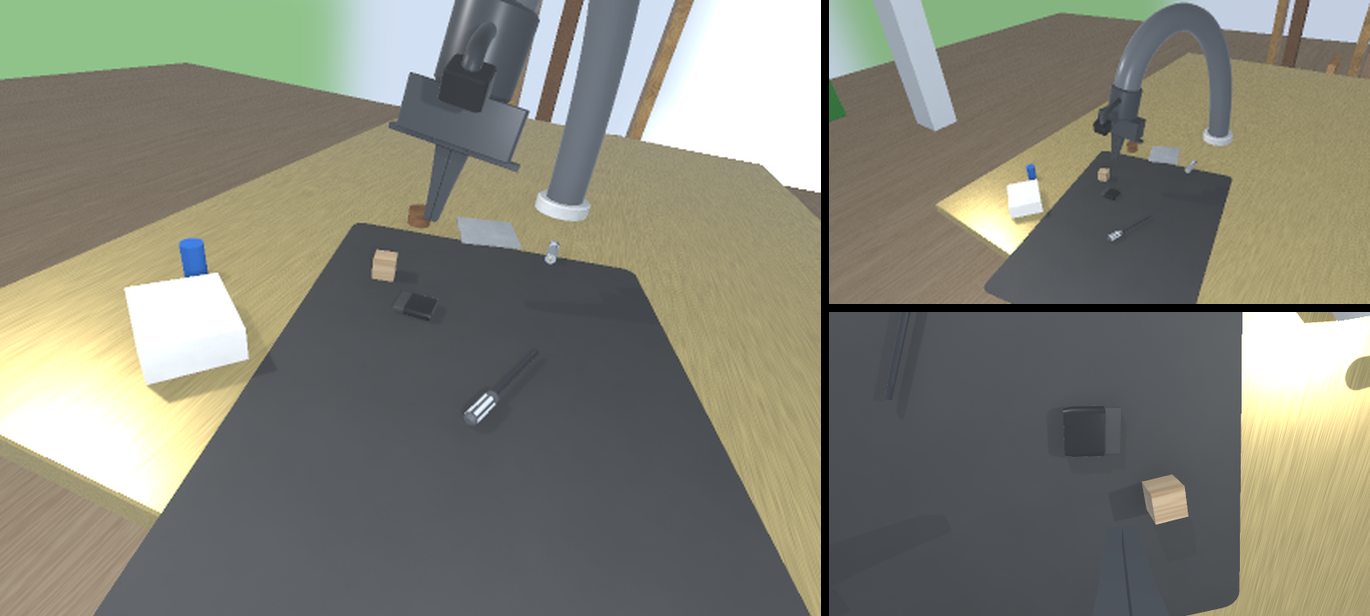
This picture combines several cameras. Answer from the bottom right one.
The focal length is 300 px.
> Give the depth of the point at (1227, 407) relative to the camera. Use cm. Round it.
I'd say 23 centimetres.
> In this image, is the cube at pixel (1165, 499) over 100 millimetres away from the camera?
yes
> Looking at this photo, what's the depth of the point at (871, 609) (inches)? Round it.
10 inches or so.
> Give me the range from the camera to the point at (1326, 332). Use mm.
223 millimetres from the camera.
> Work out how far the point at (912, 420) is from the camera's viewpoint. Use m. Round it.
0.20 metres, roughly.
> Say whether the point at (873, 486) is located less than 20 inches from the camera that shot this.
yes
